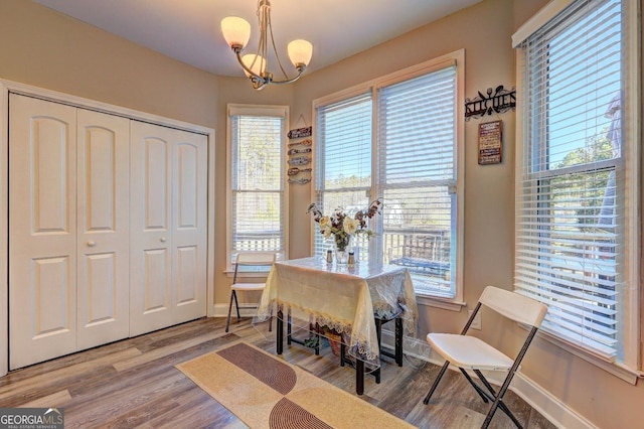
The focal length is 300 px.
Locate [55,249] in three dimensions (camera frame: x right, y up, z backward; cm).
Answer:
(-217, -28, -242)

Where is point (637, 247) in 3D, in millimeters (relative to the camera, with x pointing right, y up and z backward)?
(1439, -149, -1354)

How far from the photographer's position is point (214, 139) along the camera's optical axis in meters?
3.47

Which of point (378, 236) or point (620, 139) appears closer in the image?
point (620, 139)

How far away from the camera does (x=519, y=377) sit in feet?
6.63

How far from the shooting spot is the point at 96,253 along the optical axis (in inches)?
104

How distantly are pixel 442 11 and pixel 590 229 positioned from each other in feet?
6.36

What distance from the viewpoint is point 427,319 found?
253 centimetres

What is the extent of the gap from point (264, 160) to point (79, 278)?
82.3 inches

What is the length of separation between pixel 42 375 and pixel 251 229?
209cm

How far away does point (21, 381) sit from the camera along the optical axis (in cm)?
212

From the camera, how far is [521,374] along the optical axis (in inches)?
79.9

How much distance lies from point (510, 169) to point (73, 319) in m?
3.69

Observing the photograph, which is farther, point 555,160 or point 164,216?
point 164,216

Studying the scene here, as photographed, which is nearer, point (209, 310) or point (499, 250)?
point (499, 250)

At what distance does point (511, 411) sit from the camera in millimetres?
1843

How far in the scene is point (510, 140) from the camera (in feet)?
6.99

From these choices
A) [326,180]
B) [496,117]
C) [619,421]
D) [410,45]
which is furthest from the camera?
[326,180]

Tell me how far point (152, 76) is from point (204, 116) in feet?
2.01

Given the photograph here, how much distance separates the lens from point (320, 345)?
8.94ft

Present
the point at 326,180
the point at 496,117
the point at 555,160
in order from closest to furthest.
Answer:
the point at 555,160 < the point at 496,117 < the point at 326,180

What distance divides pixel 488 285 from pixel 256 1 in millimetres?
2767

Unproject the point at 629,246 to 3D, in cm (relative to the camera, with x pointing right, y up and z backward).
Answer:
(143, -15, -138)
